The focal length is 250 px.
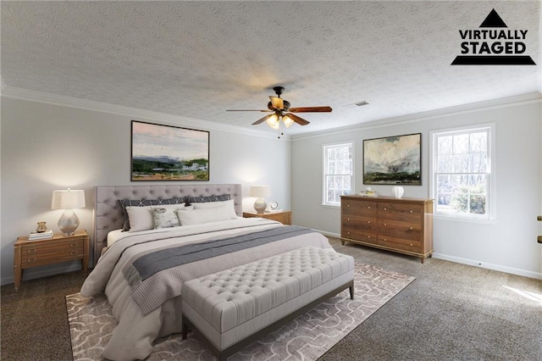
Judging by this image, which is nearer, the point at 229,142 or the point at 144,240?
the point at 144,240

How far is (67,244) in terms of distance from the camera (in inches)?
133

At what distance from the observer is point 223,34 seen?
2082 millimetres

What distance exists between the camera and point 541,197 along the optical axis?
3.49m

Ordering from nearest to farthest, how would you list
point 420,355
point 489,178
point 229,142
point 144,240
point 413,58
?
point 420,355 < point 413,58 < point 144,240 < point 489,178 < point 229,142

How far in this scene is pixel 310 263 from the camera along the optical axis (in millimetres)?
2633

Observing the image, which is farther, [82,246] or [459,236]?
[459,236]

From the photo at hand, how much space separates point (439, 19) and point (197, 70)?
2280 mm

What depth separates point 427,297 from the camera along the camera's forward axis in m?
2.99

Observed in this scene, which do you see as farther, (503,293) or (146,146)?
(146,146)

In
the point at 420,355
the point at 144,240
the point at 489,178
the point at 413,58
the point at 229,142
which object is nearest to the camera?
the point at 420,355

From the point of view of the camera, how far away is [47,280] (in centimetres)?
343

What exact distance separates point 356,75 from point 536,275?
3.79 m

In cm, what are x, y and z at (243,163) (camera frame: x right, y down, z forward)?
(-64, -38, 584)

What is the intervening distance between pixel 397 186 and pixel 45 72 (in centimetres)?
563

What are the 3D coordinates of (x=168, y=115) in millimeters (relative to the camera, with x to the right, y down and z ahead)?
(-1895, -1203, 4656)

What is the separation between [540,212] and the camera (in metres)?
3.50

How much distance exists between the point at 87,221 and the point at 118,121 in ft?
5.47

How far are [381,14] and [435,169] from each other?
3.58 meters

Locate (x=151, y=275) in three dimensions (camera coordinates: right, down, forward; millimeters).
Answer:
(-1042, 828, 2180)

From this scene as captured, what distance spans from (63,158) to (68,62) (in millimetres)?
1738

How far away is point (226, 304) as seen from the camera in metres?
1.81

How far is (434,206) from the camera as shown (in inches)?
178
